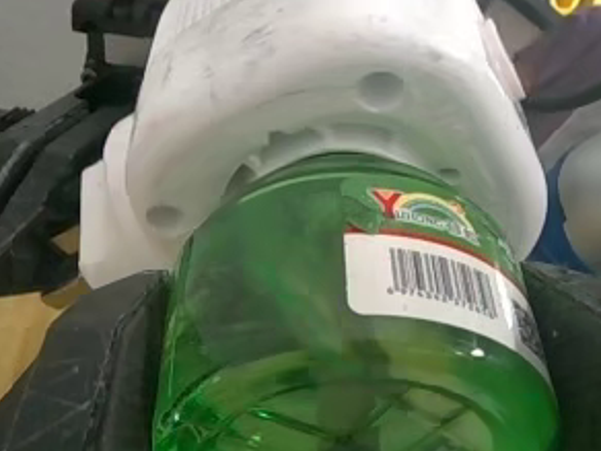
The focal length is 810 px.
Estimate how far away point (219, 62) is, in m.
0.105
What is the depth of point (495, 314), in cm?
7.9
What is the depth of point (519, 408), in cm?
7.8
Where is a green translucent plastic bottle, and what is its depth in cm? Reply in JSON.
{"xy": [355, 402], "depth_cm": 7.7}
